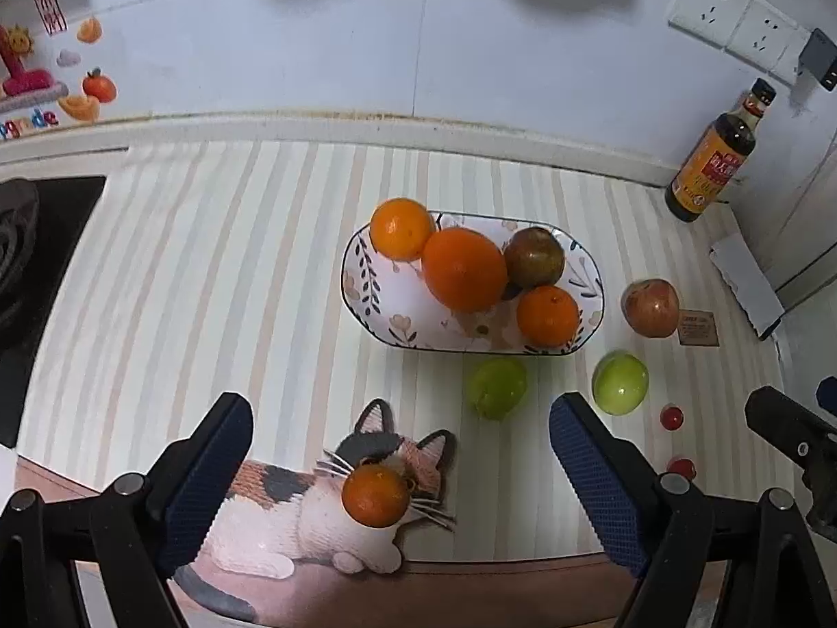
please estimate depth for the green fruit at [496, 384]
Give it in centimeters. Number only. 33.8
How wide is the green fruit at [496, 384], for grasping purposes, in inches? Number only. 2.2
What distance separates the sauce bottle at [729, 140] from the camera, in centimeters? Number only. 37.5
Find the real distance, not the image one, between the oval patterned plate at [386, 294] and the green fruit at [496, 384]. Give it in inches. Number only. 5.6
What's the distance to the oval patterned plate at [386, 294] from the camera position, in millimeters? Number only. 417
